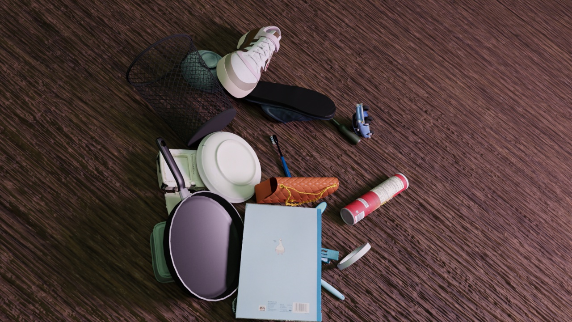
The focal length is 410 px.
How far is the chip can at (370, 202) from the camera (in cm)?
109.6
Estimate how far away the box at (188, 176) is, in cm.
93.4
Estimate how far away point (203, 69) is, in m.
1.07
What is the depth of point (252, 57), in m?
1.02
